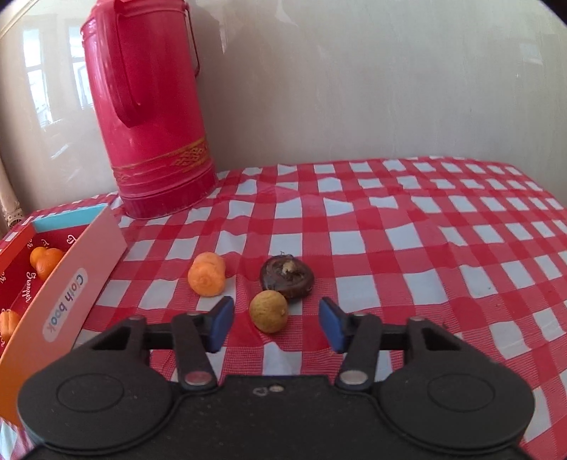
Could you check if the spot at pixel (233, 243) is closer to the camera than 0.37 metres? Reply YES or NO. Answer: YES
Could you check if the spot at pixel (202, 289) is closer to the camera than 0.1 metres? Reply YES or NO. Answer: NO
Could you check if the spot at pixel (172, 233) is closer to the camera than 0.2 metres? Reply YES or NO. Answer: NO
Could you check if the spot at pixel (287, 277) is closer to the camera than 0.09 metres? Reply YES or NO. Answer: NO
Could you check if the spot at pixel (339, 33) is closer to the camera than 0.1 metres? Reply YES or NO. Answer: NO
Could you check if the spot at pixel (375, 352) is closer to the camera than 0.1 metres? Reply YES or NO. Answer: YES
